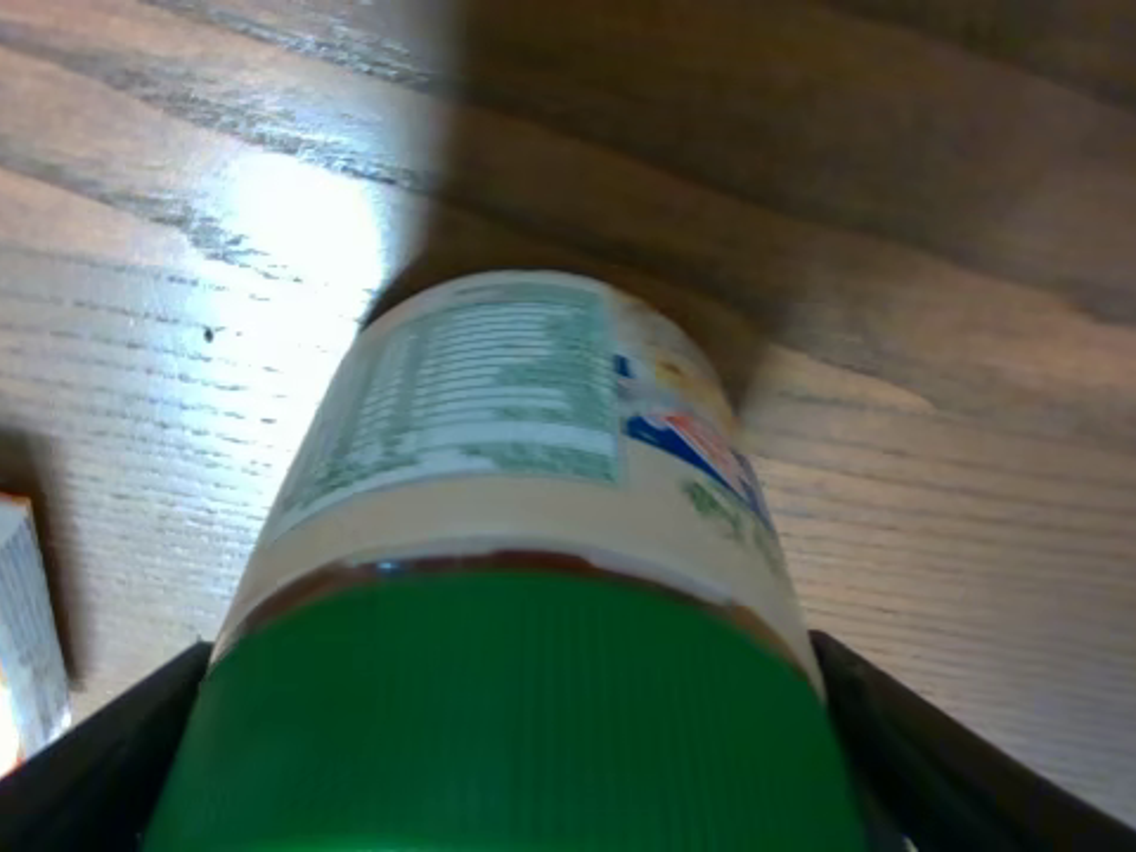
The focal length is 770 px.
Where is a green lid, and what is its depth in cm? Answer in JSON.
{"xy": [481, 708], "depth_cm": 5.8}
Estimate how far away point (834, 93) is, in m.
0.097
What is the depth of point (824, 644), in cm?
8.7
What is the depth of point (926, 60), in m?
0.094
